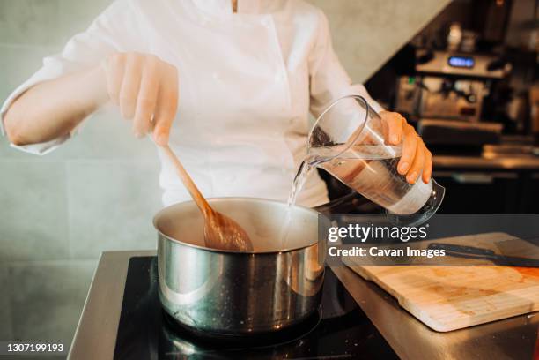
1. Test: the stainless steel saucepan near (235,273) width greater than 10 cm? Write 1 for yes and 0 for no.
1
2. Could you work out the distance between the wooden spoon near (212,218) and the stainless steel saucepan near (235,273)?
14.5 cm
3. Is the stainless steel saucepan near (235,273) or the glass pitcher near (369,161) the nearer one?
the stainless steel saucepan
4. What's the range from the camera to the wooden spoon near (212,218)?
83.3 cm
